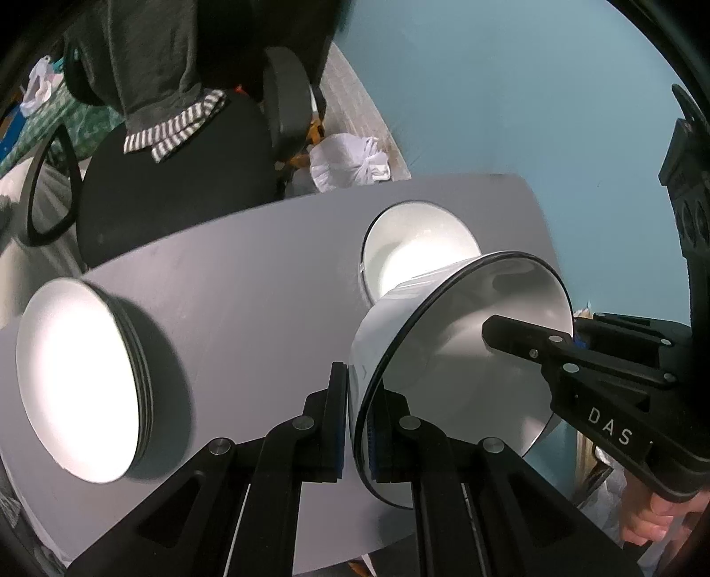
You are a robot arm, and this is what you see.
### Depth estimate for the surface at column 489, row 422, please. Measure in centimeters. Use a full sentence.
The camera sees the surface at column 489, row 422 at a depth of 12.7 centimeters.

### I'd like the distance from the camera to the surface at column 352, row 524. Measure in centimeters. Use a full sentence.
Looking through the camera, the surface at column 352, row 524 is about 20.4 centimeters away.

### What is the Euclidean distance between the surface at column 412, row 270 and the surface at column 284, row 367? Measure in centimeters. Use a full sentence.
Measured in 3D, the distance from the surface at column 412, row 270 to the surface at column 284, row 367 is 13.0 centimeters.

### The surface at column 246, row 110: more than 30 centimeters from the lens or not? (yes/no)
yes

